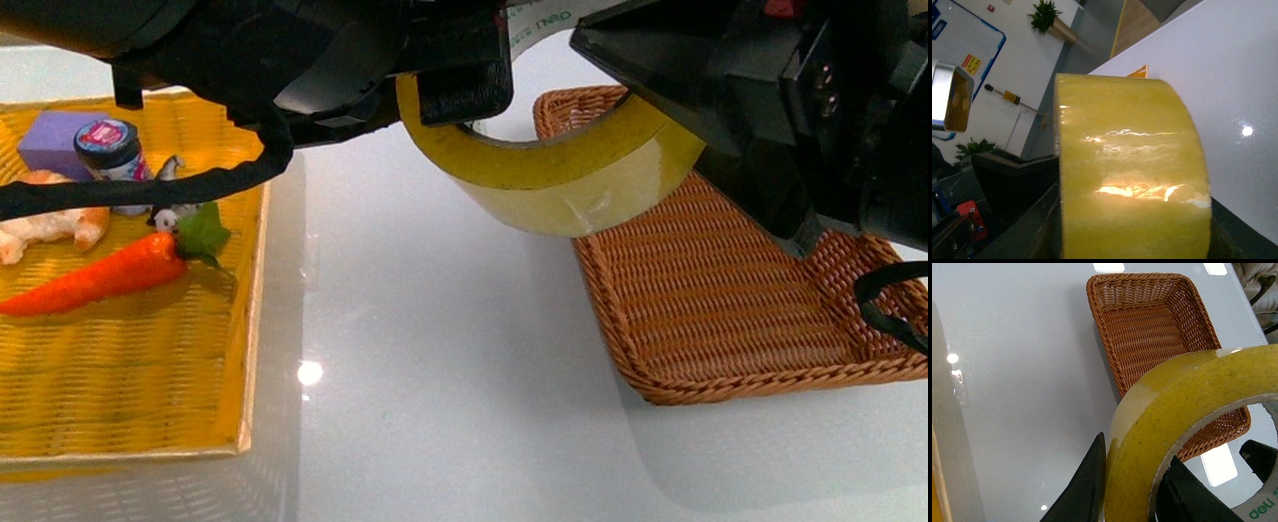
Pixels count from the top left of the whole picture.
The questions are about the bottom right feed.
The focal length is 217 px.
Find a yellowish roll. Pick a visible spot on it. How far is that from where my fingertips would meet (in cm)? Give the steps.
Where the fingertips would meet: at (1123, 441), depth ≈ 10.2 cm
Yellowish roll: at (1186, 398), depth ≈ 6.6 cm
Forward = object depth − fingertip depth = 6.6 − 10.2 = -3.6 cm
Right of the fingertips ≈ 1.6 cm
Down from the fingertips ≈ -2.1 cm
Total distance = √(forward² + right² + down²) = √((-3.6)² + 1.6² + (-2.1)²) = 4.5 cm
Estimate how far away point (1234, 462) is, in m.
0.43
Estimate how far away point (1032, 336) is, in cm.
37.6
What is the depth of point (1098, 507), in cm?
7.3
